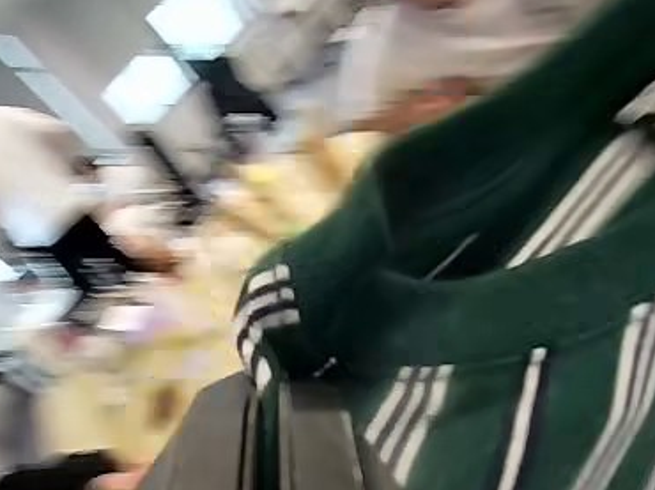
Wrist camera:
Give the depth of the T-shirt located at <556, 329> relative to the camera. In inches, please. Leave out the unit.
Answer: 5.4
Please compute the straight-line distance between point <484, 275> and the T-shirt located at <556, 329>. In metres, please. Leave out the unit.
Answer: 0.022
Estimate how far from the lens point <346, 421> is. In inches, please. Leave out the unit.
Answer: 3.0
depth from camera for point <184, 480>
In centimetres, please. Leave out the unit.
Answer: 6.1
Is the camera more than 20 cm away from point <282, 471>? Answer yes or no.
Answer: No
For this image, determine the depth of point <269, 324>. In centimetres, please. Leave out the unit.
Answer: 9.1
